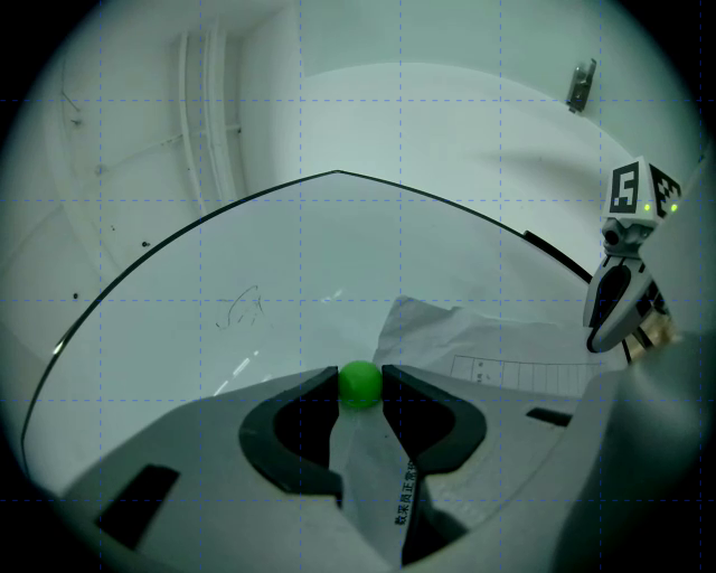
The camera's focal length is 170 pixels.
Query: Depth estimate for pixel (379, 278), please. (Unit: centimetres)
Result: Roughly 16.7 cm.
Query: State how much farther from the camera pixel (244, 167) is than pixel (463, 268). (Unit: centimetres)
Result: Roughly 124.5 cm.
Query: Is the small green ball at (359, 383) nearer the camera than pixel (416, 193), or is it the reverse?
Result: The small green ball at (359, 383).
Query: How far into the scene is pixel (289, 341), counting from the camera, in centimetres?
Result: Roughly 11.4 cm.
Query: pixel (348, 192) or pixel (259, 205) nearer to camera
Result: Pixel (259, 205).
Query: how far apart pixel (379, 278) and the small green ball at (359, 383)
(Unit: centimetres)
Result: Roughly 10.1 cm.
